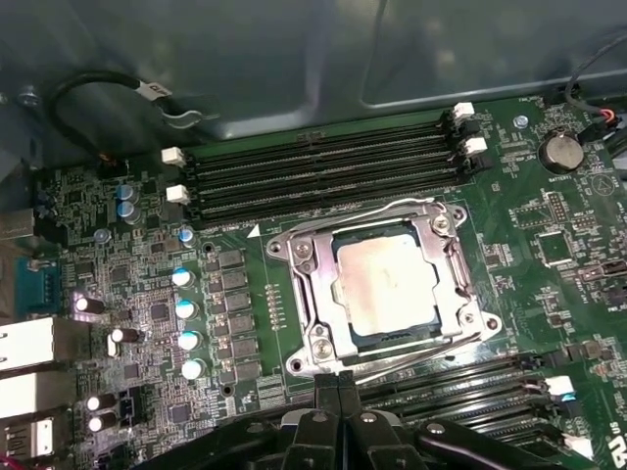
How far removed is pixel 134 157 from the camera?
201mm

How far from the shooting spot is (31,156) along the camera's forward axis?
0.154m

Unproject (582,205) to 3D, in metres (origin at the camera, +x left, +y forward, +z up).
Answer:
(-0.144, 0.204, 0.018)

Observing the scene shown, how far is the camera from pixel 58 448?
153mm

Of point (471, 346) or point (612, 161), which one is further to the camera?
point (612, 161)

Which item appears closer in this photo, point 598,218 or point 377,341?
point 377,341

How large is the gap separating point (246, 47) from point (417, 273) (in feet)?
0.402

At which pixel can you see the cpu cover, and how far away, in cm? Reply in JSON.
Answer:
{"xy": [312, 294], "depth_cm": 18.0}

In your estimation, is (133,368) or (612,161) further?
(612,161)

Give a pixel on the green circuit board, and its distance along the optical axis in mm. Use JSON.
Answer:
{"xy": [146, 323], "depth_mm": 178}

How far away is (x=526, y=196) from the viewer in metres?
0.204

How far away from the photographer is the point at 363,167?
0.660 feet

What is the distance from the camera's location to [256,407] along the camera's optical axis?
0.170 m

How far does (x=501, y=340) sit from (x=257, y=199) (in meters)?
0.136

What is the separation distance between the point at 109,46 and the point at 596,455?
0.261m

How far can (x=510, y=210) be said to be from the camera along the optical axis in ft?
0.660

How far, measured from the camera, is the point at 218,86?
0.564 feet

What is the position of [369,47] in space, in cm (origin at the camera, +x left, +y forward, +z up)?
(-2.5, 16.4, 8.1)

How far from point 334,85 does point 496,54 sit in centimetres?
7.9
